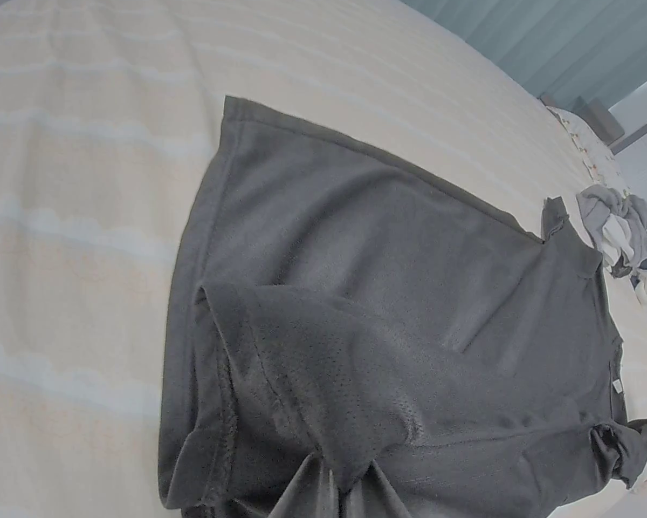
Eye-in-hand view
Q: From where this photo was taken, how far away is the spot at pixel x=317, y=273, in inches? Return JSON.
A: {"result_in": 6}
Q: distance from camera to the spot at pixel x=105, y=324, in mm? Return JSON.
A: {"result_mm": 116}
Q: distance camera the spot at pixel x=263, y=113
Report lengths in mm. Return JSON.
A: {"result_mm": 208}
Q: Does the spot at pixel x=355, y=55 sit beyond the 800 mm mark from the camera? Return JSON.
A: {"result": false}
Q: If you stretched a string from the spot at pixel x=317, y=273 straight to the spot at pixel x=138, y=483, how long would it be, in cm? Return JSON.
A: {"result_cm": 14}
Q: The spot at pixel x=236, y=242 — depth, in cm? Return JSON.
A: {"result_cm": 15}
